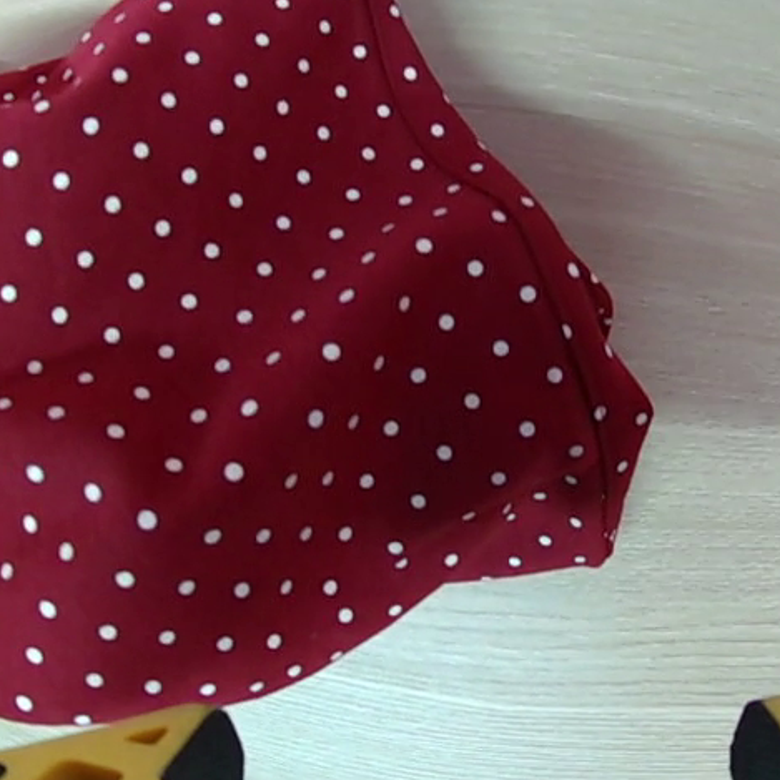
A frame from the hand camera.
Taken left-right from the claw, the red cloth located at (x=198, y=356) is located 70 mm to the left.
The gripper's remaining advance to be level with the red cloth is 93 mm.
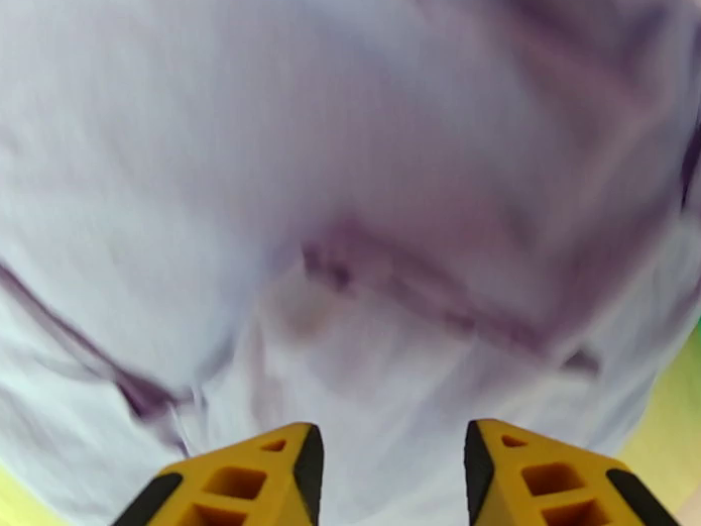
Taken left-right from the claw, the cloth located at (x=387, y=179) is located 2 mm to the left.
The gripper's remaining advance to be level with the cloth located at (x=387, y=179) is 59 mm.
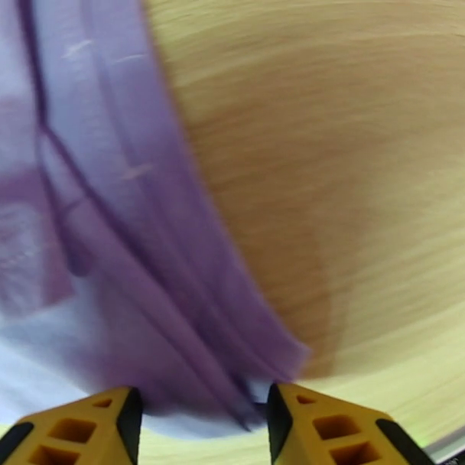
Taken left-right from the claw, the soft lavender T-shirt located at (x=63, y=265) is located 40 mm to the left.
The gripper's remaining advance to be level with the soft lavender T-shirt is 14 mm.
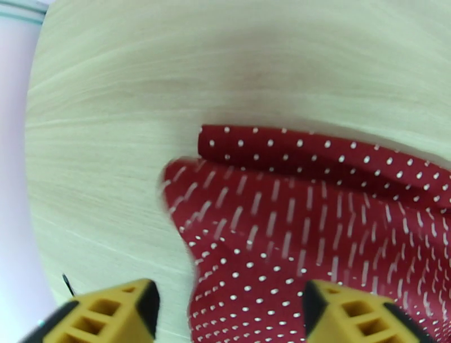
Taken left-right from the claw, the dark red dotted cloth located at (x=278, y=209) is located 25 mm to the right.
The gripper's remaining advance to be level with the dark red dotted cloth is 45 mm.
